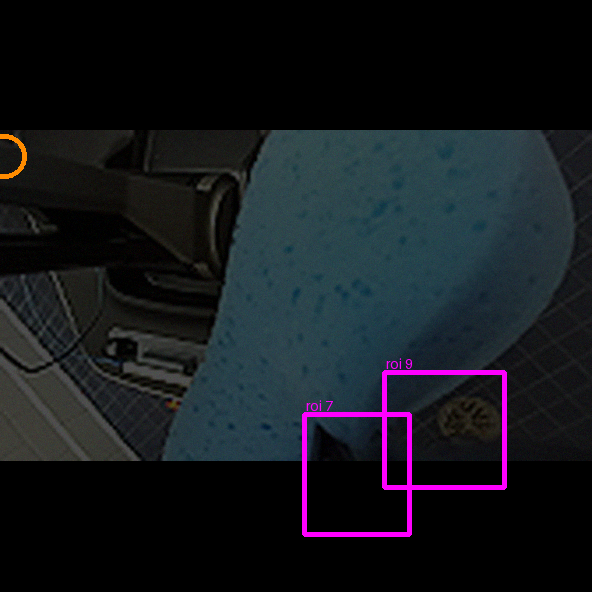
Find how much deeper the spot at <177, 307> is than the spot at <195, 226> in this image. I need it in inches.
4.9 inches
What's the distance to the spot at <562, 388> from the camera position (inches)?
24.0 inches
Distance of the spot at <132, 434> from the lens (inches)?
38.1 inches
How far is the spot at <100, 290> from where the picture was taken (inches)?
17.8 inches
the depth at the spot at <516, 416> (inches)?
25.3 inches
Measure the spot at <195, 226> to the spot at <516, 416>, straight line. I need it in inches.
29.2 inches
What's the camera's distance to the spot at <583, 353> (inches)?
23.1 inches
